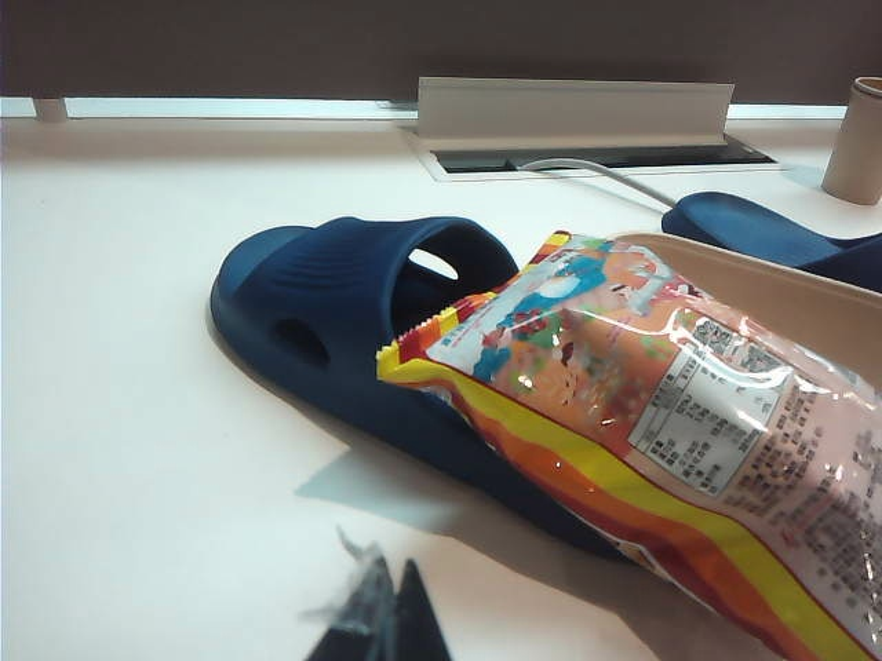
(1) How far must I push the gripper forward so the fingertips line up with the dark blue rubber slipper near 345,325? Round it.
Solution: Something like 0.17 m.
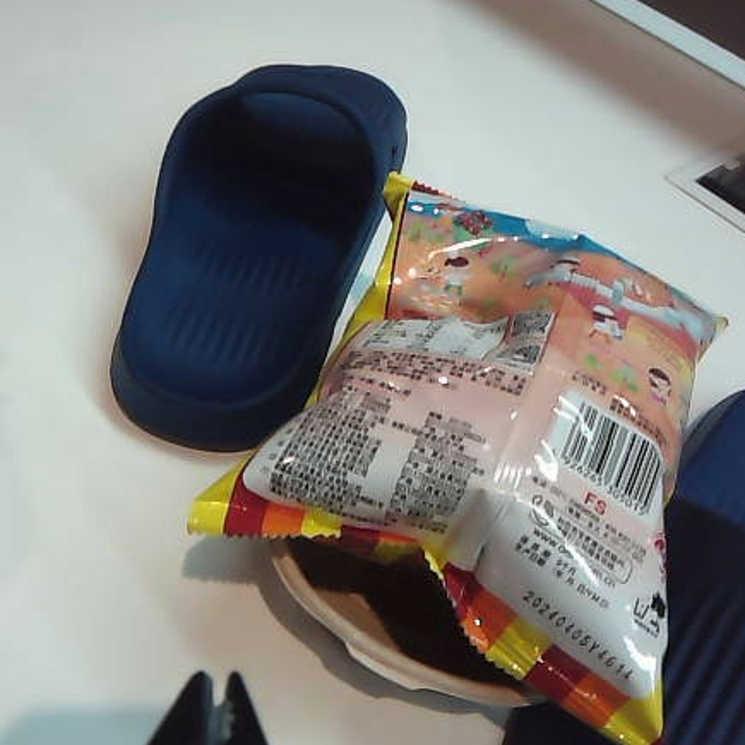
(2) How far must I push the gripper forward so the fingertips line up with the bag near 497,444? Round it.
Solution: Something like 0.11 m.
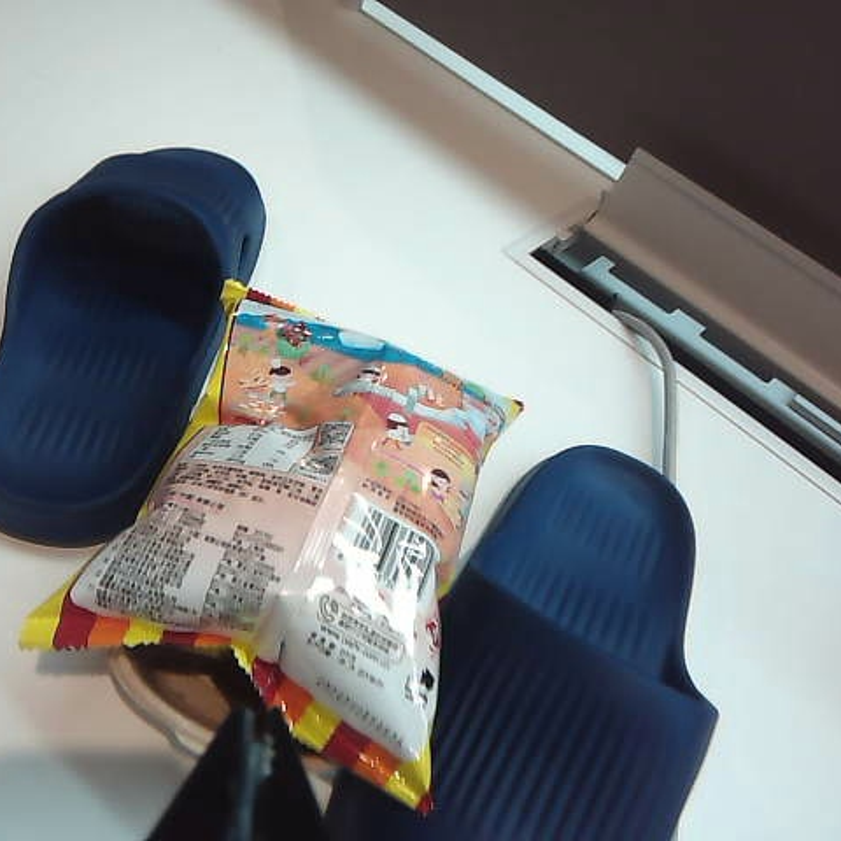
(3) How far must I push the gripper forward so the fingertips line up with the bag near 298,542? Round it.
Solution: Something like 0.13 m.
